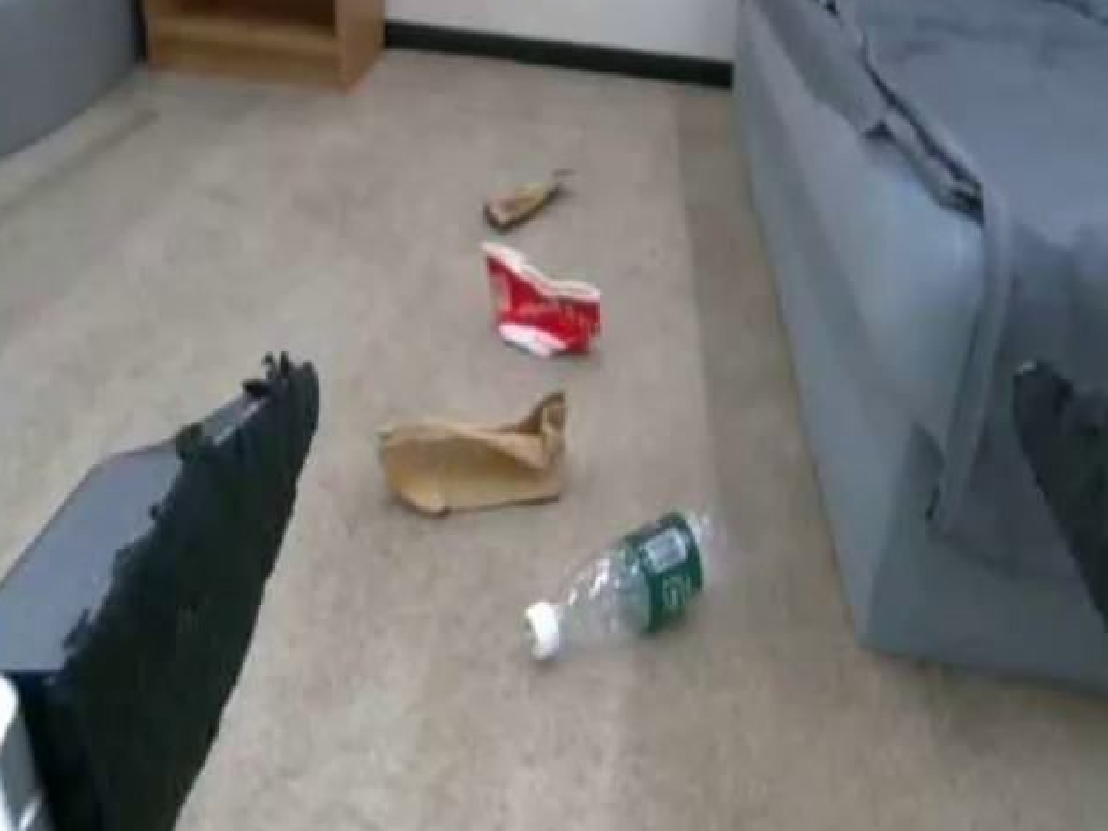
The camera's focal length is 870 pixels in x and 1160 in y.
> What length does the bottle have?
About 159 mm
